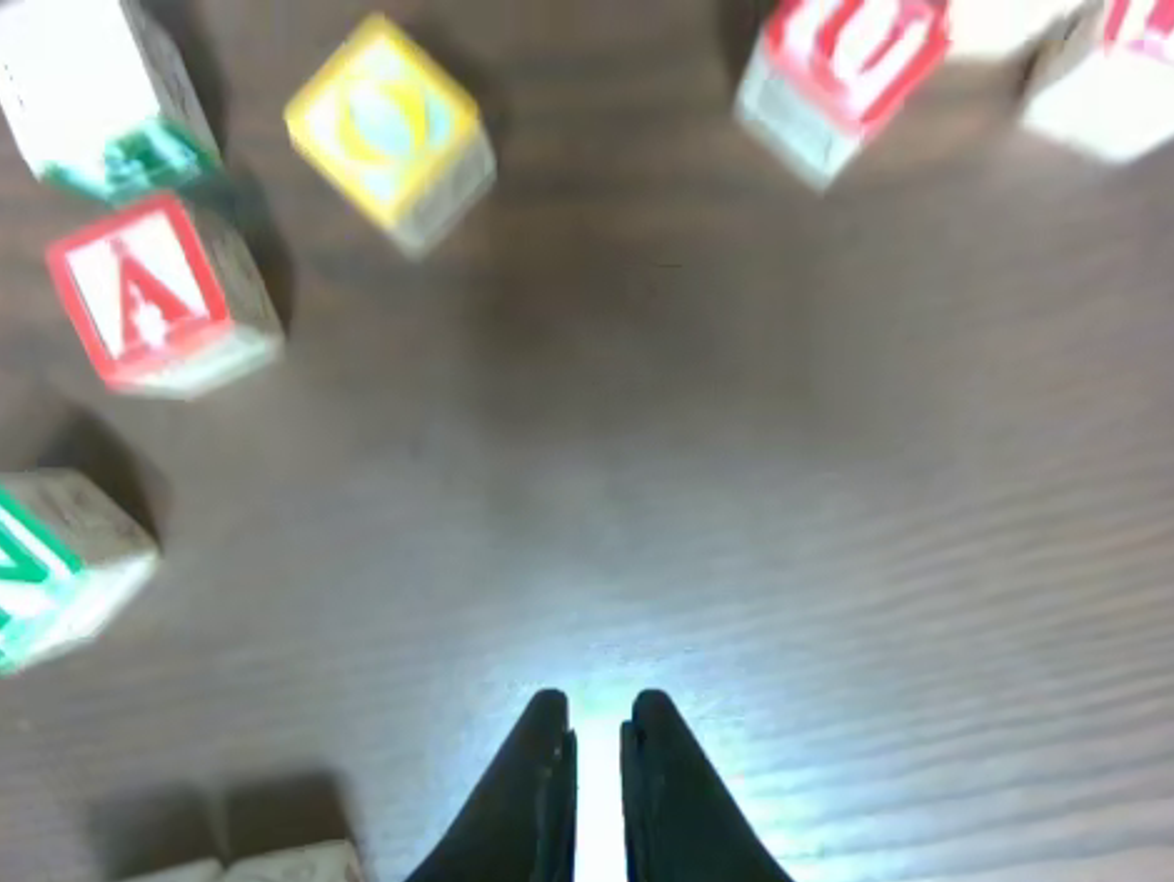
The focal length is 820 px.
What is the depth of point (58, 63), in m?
0.161
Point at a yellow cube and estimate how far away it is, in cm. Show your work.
Pixel: (390, 131)
Edges: (322, 65), (471, 205)
Apparent size = sqrt((471 - 322)^2 + (205 - 65)^2) = 204 px
Real size: about 4.3 cm
Distance from the camera = focal length * real size / apparent size = 820 * 4.3 / 204 = 17.3 cm
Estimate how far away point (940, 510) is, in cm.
19.5
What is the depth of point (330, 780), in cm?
19.4
